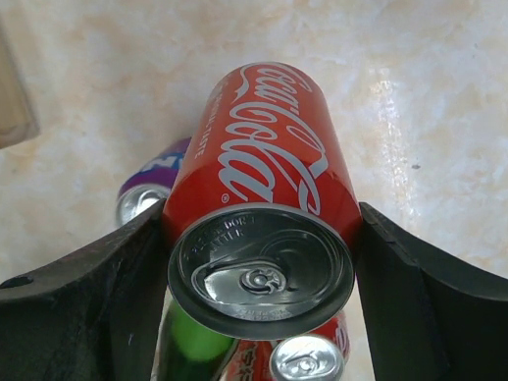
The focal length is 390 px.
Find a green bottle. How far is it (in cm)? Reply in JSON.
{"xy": [196, 353], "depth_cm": 26.6}
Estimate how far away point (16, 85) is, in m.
0.344
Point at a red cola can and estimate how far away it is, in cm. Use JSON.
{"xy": [262, 218], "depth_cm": 10.1}
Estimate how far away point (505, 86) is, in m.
0.328
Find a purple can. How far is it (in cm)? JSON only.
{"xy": [151, 185], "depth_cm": 25.1}
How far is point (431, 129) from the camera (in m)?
0.341
